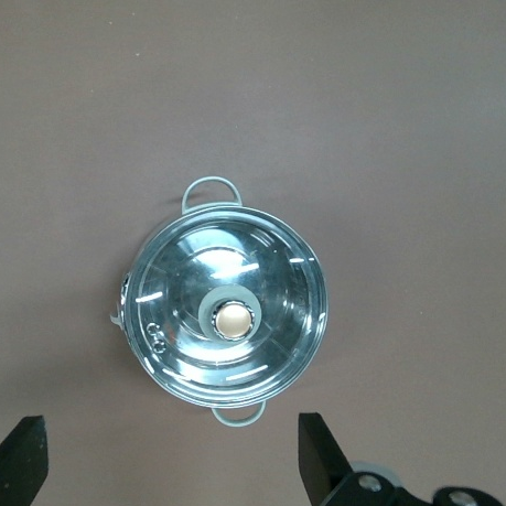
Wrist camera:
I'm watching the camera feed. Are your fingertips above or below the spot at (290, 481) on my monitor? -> above
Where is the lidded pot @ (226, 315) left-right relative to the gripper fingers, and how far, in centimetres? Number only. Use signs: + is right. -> 4.0
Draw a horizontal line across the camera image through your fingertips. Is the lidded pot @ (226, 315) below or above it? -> above
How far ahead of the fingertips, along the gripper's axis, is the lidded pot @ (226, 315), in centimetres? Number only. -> 28.5
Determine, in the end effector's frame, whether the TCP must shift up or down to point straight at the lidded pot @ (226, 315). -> down
